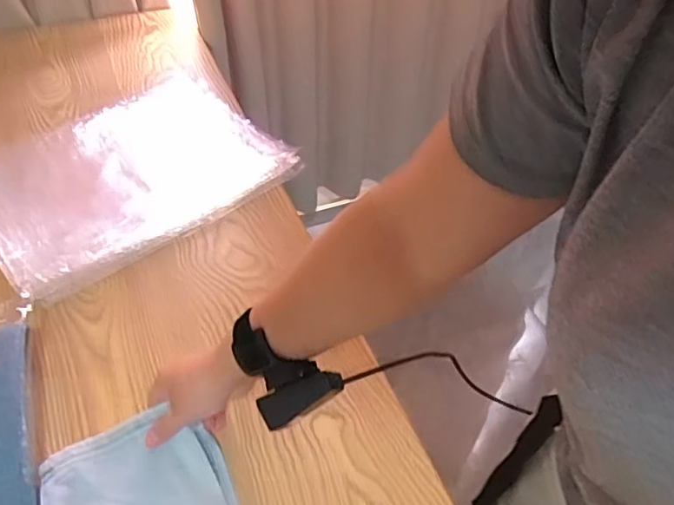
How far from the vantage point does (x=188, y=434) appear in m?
0.541

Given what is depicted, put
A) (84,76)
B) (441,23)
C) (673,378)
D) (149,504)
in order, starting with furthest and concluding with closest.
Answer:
1. (441,23)
2. (84,76)
3. (149,504)
4. (673,378)

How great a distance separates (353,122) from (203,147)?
1.106 metres

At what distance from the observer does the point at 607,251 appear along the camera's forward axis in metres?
0.221

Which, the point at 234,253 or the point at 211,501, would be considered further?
the point at 234,253

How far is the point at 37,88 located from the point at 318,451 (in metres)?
0.782

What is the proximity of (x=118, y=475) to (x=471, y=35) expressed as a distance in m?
1.562

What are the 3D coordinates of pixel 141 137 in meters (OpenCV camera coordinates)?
(-0.293, -0.172, 0.868)

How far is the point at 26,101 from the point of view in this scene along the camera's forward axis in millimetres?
945

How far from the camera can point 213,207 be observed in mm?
780

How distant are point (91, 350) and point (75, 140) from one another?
0.362 m

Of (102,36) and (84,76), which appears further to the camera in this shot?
(102,36)

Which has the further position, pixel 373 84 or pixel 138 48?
pixel 373 84

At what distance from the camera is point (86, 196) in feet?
2.509

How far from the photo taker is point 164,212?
762 mm

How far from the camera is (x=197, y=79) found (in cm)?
93.4

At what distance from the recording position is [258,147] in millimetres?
879

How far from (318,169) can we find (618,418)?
1851 millimetres

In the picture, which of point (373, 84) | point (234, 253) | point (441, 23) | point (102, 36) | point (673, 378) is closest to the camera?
point (673, 378)

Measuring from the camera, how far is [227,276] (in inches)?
28.06

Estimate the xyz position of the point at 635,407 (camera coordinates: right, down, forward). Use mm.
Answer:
(108, 56, 213)

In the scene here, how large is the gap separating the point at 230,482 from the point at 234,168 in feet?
1.509

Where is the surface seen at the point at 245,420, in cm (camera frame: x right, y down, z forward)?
(-9.3, 16.9, 58.7)
